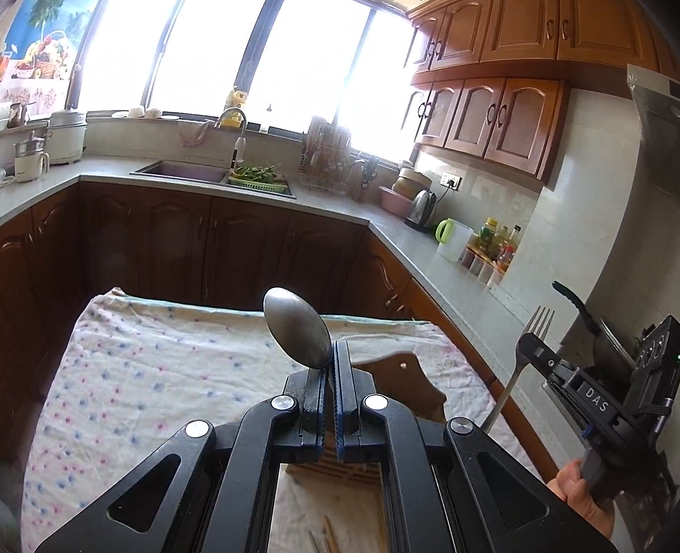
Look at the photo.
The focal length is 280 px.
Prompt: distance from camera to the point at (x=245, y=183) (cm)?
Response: 115.5

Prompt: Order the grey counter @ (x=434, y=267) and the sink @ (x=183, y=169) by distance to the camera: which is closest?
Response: grey counter

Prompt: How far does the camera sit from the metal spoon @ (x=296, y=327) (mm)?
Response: 104

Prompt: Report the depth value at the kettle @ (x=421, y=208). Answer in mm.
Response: 1385

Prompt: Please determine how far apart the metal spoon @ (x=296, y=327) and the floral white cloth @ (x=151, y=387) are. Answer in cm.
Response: 33.1

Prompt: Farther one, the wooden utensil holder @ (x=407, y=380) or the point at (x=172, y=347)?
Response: point at (x=172, y=347)

